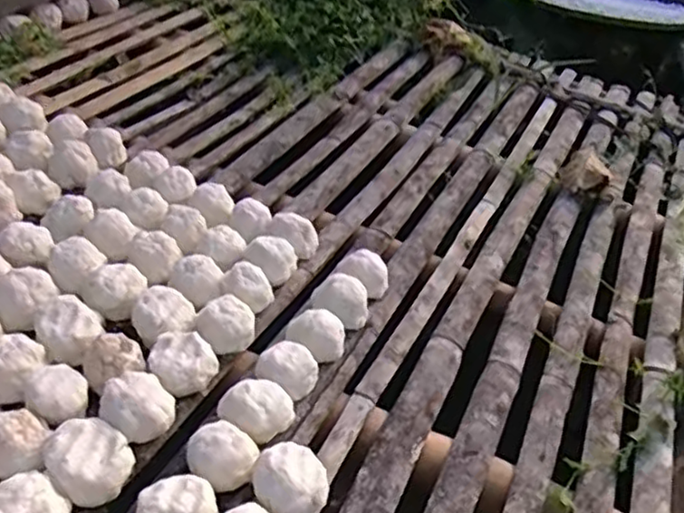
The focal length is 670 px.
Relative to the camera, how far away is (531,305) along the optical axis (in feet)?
3.274

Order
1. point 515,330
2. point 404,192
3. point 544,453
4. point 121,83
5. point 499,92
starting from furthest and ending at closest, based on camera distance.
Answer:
point 499,92
point 121,83
point 404,192
point 515,330
point 544,453

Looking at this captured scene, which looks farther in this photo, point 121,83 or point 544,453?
point 121,83

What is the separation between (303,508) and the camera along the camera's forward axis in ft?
2.170

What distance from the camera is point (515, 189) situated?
124.7cm

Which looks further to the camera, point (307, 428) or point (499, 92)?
point (499, 92)

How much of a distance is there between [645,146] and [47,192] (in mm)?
1181

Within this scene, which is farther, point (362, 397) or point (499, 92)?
point (499, 92)

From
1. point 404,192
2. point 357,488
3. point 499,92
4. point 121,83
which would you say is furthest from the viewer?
point 499,92

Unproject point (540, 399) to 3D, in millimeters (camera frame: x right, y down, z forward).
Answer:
(255, 184, 857)

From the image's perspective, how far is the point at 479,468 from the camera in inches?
29.91

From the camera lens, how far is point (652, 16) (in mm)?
1931

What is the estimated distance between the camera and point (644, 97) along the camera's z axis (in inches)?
63.20

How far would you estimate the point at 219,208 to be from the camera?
99.3 cm

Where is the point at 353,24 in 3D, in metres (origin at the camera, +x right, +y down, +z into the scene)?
(0.027, -0.539, 1.553)

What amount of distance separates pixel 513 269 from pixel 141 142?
2.193 feet

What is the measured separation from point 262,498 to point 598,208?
0.857 meters

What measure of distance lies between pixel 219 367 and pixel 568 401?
44.8 centimetres

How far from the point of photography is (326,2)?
1608 mm

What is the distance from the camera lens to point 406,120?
1.389 m

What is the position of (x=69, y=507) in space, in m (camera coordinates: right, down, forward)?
(-0.261, 0.240, 0.639)

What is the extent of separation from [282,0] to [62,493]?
1.288m

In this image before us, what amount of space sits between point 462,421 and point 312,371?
0.193 meters
